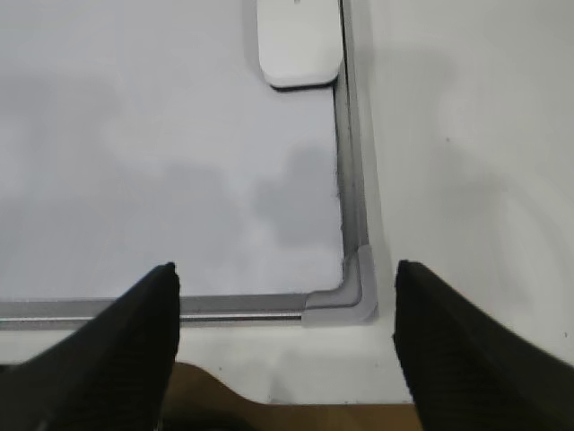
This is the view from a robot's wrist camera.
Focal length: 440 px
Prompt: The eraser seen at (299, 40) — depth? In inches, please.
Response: I'd say 12.8 in.

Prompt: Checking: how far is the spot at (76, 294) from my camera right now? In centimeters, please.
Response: 29.5 cm or so.

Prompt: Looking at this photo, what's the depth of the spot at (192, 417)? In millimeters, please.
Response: 269 mm.

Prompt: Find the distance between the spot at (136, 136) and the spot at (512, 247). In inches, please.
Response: About 11.2 in apart.

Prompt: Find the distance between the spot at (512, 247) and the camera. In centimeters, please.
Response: Around 30.3 cm.

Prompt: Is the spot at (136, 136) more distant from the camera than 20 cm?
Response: Yes

